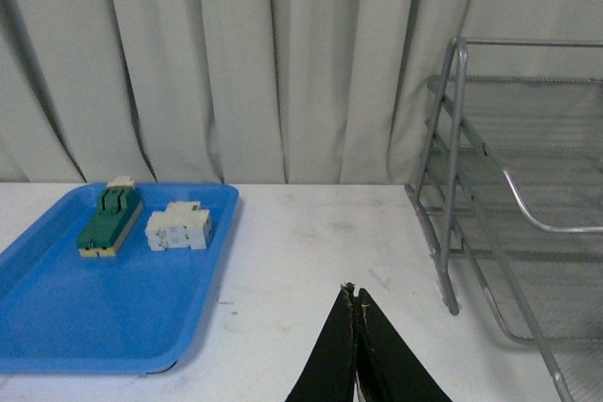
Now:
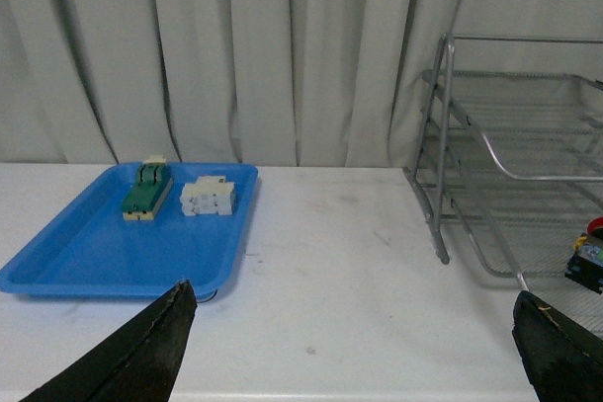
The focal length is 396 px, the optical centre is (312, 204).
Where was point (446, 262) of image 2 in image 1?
[455, 312]
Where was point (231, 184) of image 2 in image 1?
[206, 212]
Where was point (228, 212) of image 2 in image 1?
[202, 246]
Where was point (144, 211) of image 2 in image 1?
[104, 247]
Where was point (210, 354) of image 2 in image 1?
out of view
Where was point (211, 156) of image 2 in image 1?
[187, 174]
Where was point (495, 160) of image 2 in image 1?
[520, 205]
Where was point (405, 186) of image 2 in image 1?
[407, 208]
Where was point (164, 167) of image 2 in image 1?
[131, 191]
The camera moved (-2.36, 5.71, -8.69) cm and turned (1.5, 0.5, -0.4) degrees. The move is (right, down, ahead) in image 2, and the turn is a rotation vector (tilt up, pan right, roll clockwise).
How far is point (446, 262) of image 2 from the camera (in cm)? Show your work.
In image 1: (455, 312)
Lens distortion: small
Without the rotation = (455, 312) rotated by (-1.5, -0.5, 0.4) degrees = (451, 324)
Shift in y = 324 - 262 = 62 px
Pixels from centre = 324 - 204 = 120 px
Depth = (focal length · move down - pixels from centre · move ahead) / shift = (396 · 5.71 - 120 · (-8.69)) / 62 = (2261.16 - (-1042.8)) / 62 = 3303.96 / 62 = 53.3 cm
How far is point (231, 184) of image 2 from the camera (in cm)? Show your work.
In image 1: (206, 212)
Lens distortion: small
Without the rotation = (206, 212) rotated by (-1.5, -0.5, 0.4) degrees = (202, 222)
Shift in y = 222 - 184 = 38 px
Pixels from centre = 222 - 204 = 18 px
Depth = (focal length · move down - pixels from centre · move ahead) / shift = (396 · 5.71 - 18 · (-8.69)) / 38 = (2261.16 - (-156.42)) / 38 = 2417.58 / 38 = 63.6 cm
